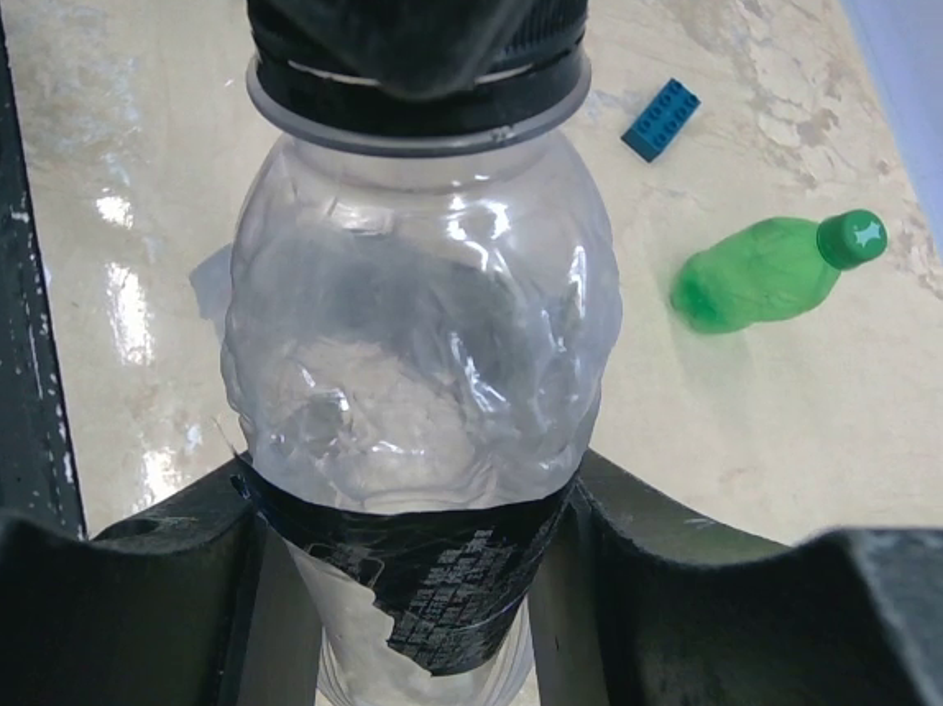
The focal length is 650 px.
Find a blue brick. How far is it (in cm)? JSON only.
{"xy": [674, 105], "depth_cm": 51.2}
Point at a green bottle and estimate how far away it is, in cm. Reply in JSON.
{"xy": [776, 270], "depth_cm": 38.8}
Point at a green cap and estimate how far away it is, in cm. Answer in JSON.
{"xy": [853, 238], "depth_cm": 34.9}
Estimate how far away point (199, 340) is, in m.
0.429
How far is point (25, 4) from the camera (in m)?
0.454
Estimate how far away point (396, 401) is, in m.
0.064
